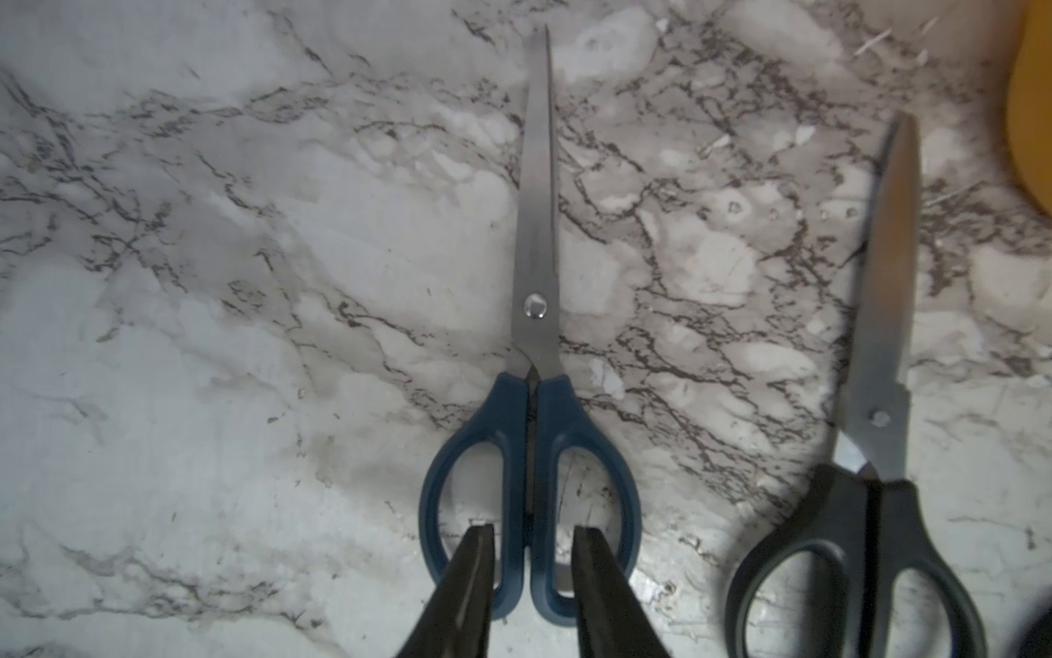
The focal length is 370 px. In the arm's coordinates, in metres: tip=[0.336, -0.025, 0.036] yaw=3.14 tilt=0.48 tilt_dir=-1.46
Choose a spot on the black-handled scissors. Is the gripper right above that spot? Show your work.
Black-handled scissors: pixel (856, 522)
Spot straight below the gripper: (534, 523)
Error right in the picture ≈ 0.091 m
Error up in the picture ≈ 0.001 m
Picture right, in the arm's axes = (cos(yaw), sin(yaw)) = (cos(3.14), sin(3.14)) = (-1.000, 0.002)
Picture up, in the arm's axes = (-sin(yaw), cos(yaw)) = (-0.002, -1.000)
Move = error right × picture right + error up × picture up = 0.091 × (-1.000, 0.002) + 0.001 × (-0.002, -1.000) = (-0.091, -0.001) m
Goal = tip + move = (0.336, -0.025) + (-0.091, -0.001) = (0.245, -0.026) m
Distance to move = √((-0.091)² + (-0.001)²) = 0.091 m
Lined up (within 0.02 m)? 0.091 ≥ 0.02, so no
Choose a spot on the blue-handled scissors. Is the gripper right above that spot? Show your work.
Blue-handled scissors: pixel (567, 430)
Spot straight below the gripper: (534, 523)
Error right in the picture ≈ 0.010 m
Error up in the picture ≈ 0.024 m
Picture right, in the arm's axes = (cos(yaw), sin(yaw)) = (cos(3.14), sin(3.14)) = (-1.000, 0.002)
Picture up, in the arm's axes = (-sin(yaw), cos(yaw)) = (-0.002, -1.000)
Move = error right × picture right + error up × picture up = 0.010 × (-1.000, 0.002) + 0.024 × (-0.002, -1.000) = (-0.010, -0.024) m
Goal = tip + move = (0.336, -0.025) + (-0.010, -0.024) = (0.326, -0.049) m
Distance to move = √((-0.010)² + (-0.024)²) = 0.026 m
Lined up (within 0.02 m)? 0.026 ≥ 0.02, so no
